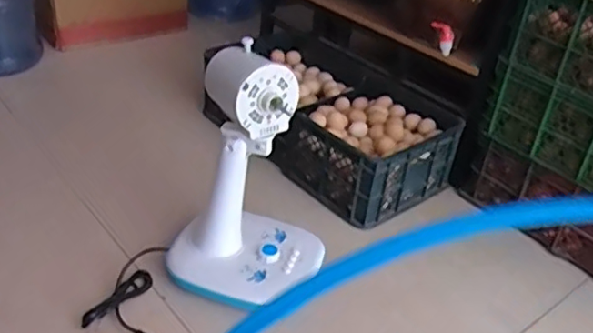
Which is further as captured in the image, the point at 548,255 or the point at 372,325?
the point at 548,255

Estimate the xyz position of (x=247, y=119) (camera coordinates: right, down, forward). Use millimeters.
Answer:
(-79, -76, 978)

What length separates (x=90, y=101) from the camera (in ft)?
6.421

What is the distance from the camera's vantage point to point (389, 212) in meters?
1.364

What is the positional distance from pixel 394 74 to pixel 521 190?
0.439m

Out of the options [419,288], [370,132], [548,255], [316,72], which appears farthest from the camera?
[316,72]

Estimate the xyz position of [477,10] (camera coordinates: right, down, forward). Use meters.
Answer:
(0.389, -0.334, 1.291)

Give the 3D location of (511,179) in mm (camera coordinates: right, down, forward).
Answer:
(479, 29, 1343)

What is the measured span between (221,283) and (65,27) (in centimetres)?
119.0

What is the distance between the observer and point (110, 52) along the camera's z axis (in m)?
2.060

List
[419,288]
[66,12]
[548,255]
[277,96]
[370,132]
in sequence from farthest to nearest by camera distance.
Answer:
[66,12] > [370,132] > [548,255] > [419,288] > [277,96]

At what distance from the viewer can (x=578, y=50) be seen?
1.113 metres

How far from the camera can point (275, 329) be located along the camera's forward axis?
1031 millimetres

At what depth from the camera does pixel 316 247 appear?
1205 millimetres

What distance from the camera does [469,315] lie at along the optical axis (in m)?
1.121

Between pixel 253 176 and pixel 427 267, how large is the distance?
0.548 m

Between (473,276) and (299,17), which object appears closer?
(473,276)

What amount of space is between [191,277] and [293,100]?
1.303 feet

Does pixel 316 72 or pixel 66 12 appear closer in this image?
pixel 316 72

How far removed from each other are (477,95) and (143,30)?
122.6 cm

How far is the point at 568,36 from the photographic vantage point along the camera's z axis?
1128mm

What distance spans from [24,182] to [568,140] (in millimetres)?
1604

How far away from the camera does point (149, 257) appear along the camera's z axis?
116.2 cm
